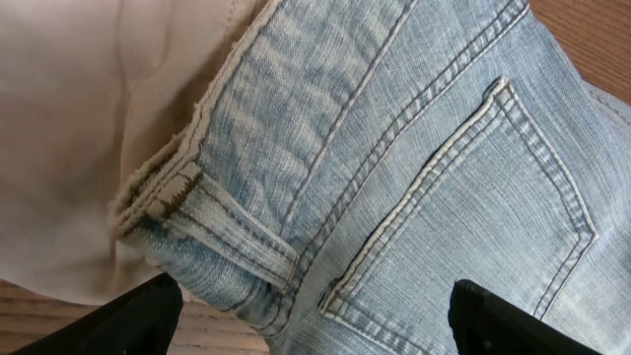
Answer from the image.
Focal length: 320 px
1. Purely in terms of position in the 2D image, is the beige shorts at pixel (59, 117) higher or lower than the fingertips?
The beige shorts at pixel (59, 117) is higher in the 2D image.
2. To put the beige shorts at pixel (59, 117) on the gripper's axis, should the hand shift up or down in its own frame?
To aim directly at the beige shorts at pixel (59, 117), the end effector must shift, in its own frame, up.
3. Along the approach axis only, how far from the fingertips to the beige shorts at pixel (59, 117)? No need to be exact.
The fingertips would draw even with the beige shorts at pixel (59, 117) after a forward move of 0.02 metres.
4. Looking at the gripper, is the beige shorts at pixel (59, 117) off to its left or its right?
In this image, the beige shorts at pixel (59, 117) sits on the gripper's left.
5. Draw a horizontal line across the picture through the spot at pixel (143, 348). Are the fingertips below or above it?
The fingertips appear above the spot at pixel (143, 348) in the picture.
